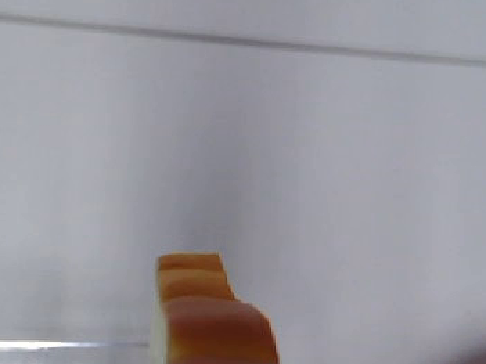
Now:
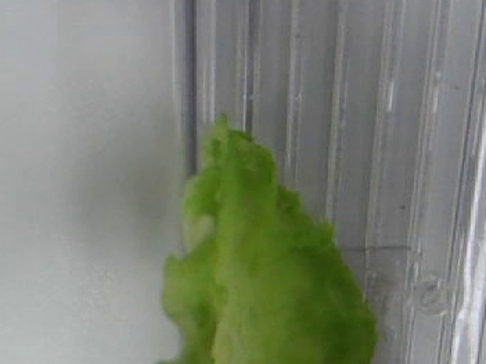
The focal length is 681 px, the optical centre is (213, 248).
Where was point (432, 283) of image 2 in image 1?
out of view
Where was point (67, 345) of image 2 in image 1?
out of view
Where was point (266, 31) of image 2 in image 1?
out of view
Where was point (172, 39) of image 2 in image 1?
out of view
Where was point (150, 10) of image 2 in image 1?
out of view
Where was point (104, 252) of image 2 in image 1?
out of view
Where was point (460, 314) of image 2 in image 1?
out of view
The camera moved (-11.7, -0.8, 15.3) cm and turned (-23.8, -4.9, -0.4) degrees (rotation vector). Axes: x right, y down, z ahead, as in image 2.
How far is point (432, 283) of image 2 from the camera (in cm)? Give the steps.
Same point in image 1: out of view, so can't triangulate
Depth by eye ≈ 18.3 cm
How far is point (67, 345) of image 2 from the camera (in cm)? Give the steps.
Same point in image 1: out of view, so can't triangulate
Depth by eye ≈ 18.1 cm
